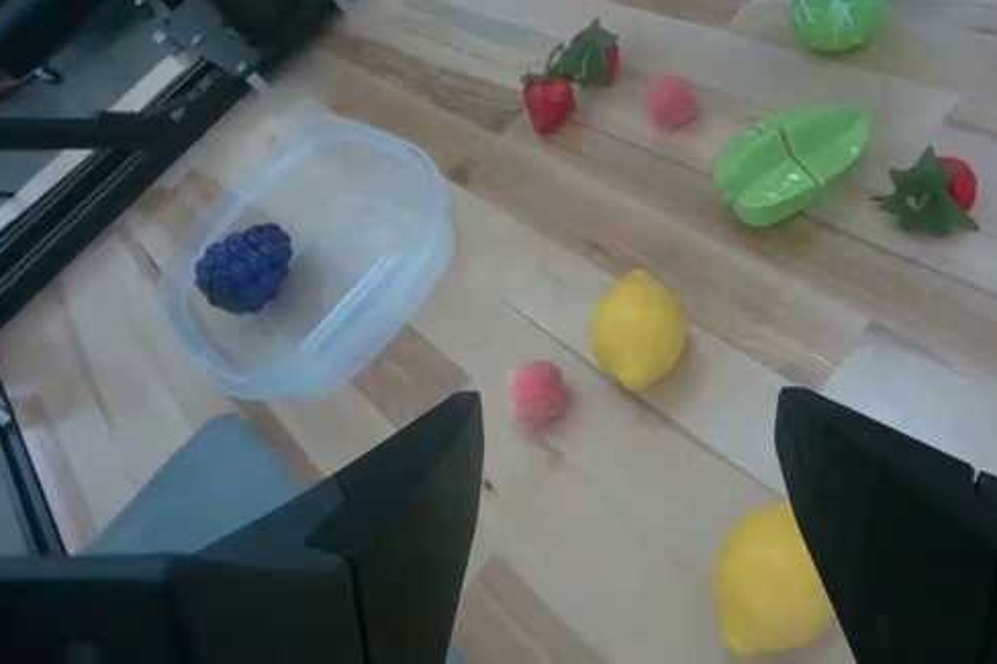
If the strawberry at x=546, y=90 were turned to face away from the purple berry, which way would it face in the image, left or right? Right.
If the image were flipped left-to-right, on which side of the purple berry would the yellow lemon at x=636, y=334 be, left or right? Left.
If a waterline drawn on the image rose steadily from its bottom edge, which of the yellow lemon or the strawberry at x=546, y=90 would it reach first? The yellow lemon.
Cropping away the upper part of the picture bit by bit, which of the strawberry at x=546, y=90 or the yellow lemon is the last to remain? The yellow lemon.
